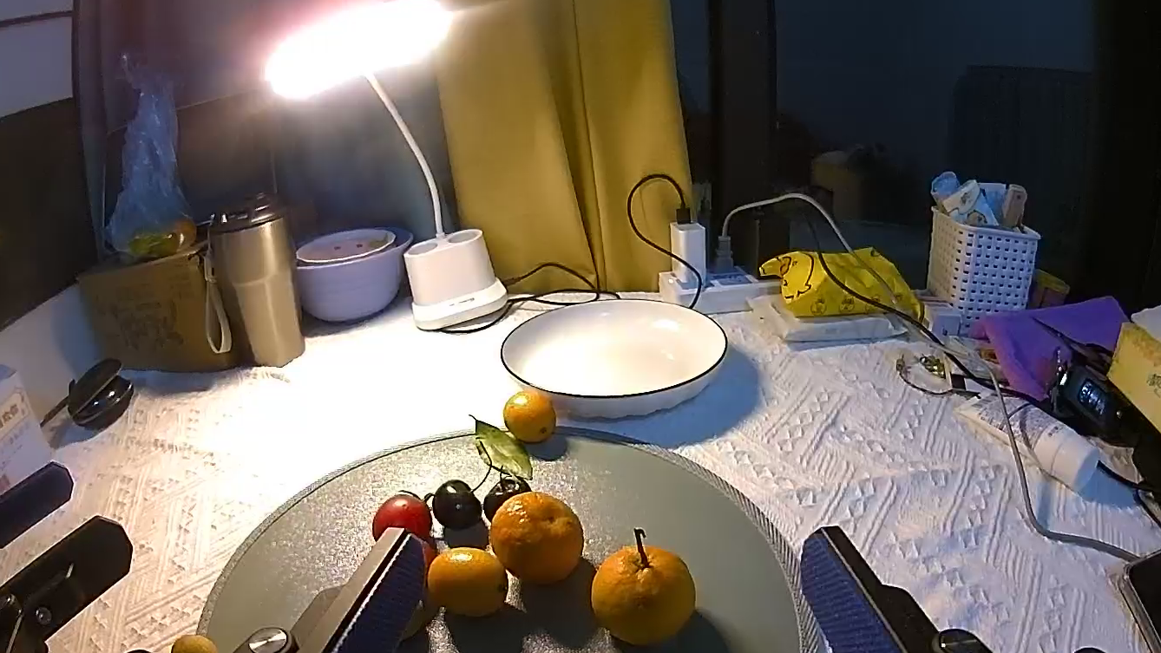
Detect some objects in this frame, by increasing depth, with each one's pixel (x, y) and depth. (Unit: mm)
1. white plastic bottle: [1064, 454]; 254 mm
2. red tomato: [408, 512]; 257 mm
3. metal tumbler: [252, 250]; 397 mm
4. white plastic basket: [980, 271]; 418 mm
5. white shallow bowl: [602, 359]; 445 mm
6. white shallow bowl: [352, 275]; 501 mm

